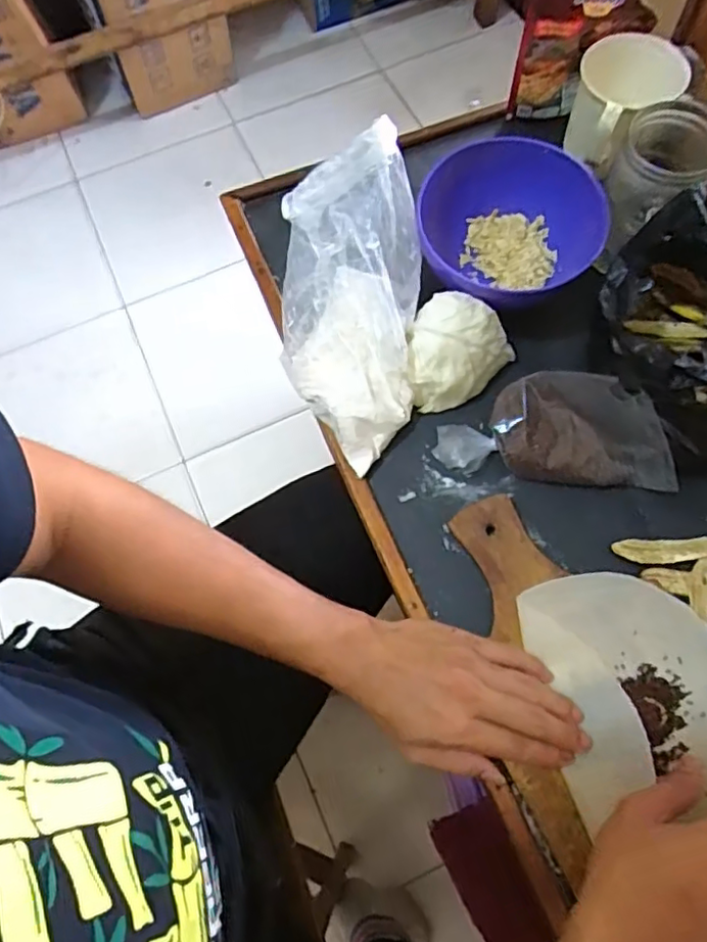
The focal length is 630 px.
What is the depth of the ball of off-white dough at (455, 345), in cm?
51.1
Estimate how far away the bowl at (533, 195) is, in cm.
54.2
